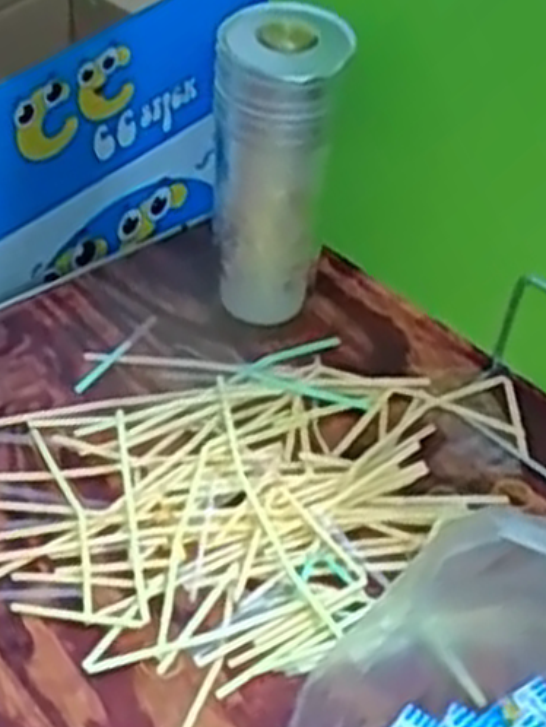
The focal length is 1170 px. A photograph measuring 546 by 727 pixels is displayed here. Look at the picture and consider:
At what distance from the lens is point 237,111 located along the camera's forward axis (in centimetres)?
58.9

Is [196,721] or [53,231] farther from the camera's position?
[53,231]

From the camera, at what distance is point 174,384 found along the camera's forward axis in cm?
67.4

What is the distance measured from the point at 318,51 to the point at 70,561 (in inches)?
10.99

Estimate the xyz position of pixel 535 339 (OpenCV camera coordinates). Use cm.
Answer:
(14.7, -1.3, 67.7)

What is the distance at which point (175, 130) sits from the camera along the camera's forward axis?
81.4cm

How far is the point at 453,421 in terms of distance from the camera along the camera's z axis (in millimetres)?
658

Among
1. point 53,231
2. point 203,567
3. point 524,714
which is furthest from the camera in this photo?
point 53,231

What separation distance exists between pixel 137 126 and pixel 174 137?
4.4 centimetres

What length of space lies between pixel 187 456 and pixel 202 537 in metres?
0.049

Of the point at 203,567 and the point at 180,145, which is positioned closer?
the point at 203,567

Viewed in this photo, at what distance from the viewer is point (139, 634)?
0.548m

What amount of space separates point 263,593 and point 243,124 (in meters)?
0.235

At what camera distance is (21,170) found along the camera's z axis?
0.721 metres

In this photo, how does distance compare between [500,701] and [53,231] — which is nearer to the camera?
[500,701]

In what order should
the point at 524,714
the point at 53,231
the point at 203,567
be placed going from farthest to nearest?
the point at 53,231
the point at 203,567
the point at 524,714

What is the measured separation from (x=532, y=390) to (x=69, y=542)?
281mm

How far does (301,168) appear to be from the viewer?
2.034ft

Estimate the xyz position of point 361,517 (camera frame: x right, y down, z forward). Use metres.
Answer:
(0.045, 0.079, 0.606)

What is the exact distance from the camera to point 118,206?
0.816 m

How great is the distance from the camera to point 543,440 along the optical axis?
2.161 ft

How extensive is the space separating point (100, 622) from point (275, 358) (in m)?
0.197

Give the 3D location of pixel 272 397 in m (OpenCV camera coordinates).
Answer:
(-0.001, 0.019, 0.652)
